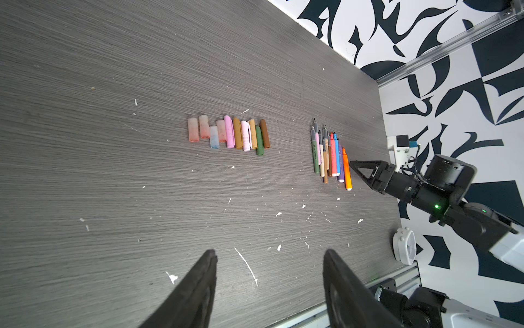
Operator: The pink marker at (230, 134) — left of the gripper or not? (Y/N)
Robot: Y
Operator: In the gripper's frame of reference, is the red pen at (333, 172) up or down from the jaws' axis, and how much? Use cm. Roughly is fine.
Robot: down: 17 cm
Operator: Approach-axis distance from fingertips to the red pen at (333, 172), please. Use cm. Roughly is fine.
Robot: 37 cm
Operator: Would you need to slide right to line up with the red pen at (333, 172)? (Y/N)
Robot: Y
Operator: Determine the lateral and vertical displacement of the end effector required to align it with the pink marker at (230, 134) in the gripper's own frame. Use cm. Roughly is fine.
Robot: left: 7 cm, down: 3 cm
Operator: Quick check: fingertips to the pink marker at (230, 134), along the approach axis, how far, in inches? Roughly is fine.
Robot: 10 in
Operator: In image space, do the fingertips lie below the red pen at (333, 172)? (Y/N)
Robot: Y
